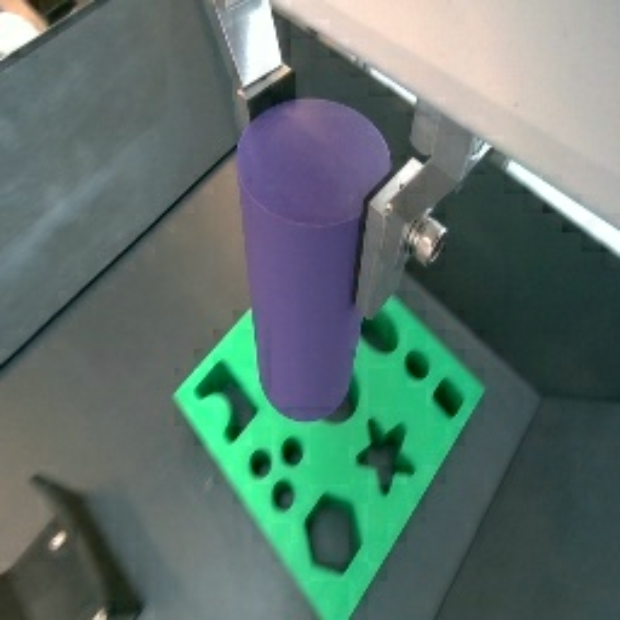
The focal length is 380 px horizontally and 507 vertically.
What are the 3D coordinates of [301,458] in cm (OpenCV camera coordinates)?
(-0.2, 12.0, 40.4)

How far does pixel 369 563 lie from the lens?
33.0 cm

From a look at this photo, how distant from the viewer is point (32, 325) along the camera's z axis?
0.469m

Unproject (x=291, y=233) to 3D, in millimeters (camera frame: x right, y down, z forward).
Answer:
(-3, -17, 113)

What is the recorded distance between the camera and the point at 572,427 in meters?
0.386

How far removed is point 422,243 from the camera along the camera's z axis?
4.27 inches

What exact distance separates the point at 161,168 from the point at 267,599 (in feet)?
1.428

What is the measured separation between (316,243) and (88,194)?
1.590 ft

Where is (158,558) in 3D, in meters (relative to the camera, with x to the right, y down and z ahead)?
(-0.147, 0.189, 0.380)

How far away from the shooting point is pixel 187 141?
553 millimetres

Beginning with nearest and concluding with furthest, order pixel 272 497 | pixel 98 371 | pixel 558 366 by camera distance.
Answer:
1. pixel 272 497
2. pixel 558 366
3. pixel 98 371

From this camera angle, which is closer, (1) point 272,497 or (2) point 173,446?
(1) point 272,497

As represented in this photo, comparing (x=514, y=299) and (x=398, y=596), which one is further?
(x=514, y=299)

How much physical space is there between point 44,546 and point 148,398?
0.145m

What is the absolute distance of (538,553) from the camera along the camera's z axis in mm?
333

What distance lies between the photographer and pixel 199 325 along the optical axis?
47.8 centimetres

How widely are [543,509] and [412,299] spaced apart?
220 mm

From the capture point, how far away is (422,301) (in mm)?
484

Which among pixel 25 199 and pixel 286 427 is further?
pixel 25 199

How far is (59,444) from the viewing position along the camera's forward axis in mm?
425

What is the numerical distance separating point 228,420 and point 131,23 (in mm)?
430

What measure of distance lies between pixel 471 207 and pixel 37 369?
527 millimetres

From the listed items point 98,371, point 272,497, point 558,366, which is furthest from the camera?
point 98,371
